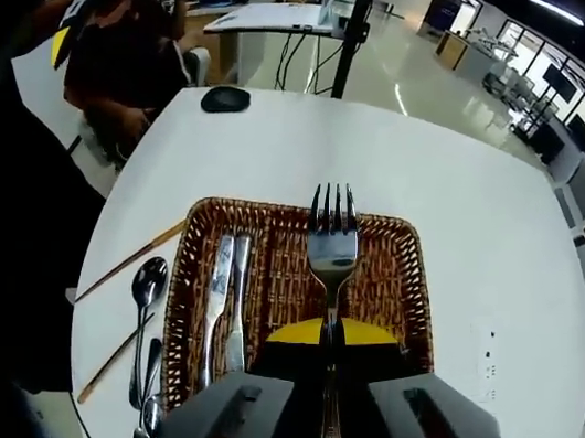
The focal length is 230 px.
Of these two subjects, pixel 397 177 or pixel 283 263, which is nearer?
pixel 283 263

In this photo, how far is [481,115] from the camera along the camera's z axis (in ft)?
7.476

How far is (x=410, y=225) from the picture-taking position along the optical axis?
0.789 ft

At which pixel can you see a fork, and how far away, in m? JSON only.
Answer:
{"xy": [333, 247], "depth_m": 0.130}

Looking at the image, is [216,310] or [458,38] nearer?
[216,310]

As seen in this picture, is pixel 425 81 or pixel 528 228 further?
pixel 425 81

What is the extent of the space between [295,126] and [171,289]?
32.6 cm

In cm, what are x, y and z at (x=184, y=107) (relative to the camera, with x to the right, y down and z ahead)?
(-23.1, -22.5, 40.8)

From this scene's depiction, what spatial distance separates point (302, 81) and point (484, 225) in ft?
7.069

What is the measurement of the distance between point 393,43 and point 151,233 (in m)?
5.007

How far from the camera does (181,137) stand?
0.362 m

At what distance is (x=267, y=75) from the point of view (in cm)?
194.2

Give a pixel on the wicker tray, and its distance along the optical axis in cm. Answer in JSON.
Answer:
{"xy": [393, 278], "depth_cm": 25.4}

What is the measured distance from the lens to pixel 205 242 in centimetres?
26.7

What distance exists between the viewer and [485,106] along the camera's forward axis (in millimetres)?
2520

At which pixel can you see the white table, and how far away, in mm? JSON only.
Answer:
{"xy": [492, 234], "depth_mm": 312}

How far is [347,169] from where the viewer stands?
0.350 meters

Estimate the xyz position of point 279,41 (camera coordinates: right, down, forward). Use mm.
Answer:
(-280, -2435, 2539)

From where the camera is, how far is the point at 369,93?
78.98 inches

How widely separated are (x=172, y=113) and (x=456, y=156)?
609mm
